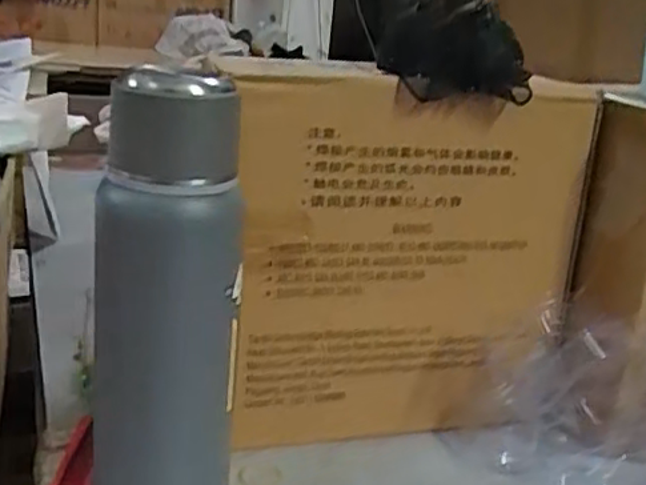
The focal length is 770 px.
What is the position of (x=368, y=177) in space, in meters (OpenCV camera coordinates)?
(0.031, -0.044, 0.525)

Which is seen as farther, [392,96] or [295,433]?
[295,433]

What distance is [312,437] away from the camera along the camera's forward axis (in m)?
0.581

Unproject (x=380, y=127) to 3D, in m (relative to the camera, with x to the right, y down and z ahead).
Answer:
(0.038, -0.077, 0.510)

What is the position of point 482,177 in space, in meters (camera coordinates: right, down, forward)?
(0.115, -0.046, 0.547)

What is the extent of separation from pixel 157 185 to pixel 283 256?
14.9cm

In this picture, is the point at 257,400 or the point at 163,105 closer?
the point at 163,105

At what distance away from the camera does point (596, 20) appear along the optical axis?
5.075 feet

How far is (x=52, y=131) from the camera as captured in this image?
0.752 m

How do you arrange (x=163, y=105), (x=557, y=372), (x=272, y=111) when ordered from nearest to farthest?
(x=163, y=105), (x=272, y=111), (x=557, y=372)

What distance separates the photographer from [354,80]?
500 mm

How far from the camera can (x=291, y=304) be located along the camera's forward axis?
1.774 ft

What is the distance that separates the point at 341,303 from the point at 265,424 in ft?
0.348

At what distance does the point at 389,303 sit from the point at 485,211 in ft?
0.320

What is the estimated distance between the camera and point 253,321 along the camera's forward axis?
535 millimetres

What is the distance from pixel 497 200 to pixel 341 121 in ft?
0.451

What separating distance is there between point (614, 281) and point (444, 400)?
15.8 cm

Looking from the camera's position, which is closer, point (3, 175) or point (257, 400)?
point (257, 400)

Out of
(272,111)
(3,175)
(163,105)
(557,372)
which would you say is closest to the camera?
(163,105)

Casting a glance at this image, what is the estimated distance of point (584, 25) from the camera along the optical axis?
5.066ft

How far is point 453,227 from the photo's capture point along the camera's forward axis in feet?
1.830

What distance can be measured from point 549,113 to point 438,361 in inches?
8.00

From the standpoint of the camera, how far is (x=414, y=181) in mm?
536
